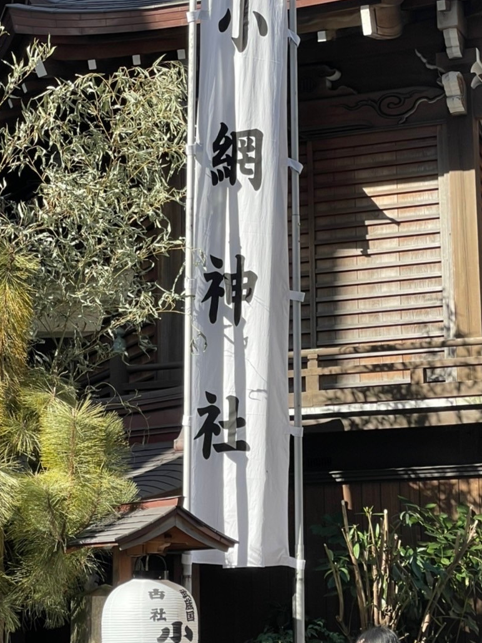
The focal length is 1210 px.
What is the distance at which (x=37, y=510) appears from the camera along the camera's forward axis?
605 centimetres

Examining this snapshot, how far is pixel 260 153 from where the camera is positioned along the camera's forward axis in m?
7.85

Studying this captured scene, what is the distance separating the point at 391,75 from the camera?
10204mm

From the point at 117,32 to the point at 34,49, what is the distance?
77 centimetres

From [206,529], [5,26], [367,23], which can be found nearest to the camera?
[206,529]

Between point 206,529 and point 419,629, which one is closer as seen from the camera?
point 206,529

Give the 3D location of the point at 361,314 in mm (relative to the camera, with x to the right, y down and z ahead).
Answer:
(1013, -60, 10251)

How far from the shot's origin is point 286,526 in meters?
7.40

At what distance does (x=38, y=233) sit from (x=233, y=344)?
5.26ft

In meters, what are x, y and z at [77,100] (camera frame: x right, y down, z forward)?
(-1.15, -1.56, 8.56)

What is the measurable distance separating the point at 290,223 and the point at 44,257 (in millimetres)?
3586

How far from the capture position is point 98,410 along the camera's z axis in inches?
255

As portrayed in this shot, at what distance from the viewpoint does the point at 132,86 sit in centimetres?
944

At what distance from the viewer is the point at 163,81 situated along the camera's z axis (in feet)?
27.0

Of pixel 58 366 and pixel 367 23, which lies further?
pixel 367 23

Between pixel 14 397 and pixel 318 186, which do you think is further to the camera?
pixel 318 186

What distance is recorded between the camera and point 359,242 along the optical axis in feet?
33.8

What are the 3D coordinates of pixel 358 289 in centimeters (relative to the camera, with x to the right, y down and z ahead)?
(99, -27, 1027)

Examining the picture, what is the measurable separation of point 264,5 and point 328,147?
2.51 m

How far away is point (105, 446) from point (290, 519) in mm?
4011

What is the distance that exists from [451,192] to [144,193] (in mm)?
3378

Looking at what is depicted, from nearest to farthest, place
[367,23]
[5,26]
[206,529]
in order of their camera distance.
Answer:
[206,529]
[367,23]
[5,26]

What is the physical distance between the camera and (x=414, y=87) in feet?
33.5
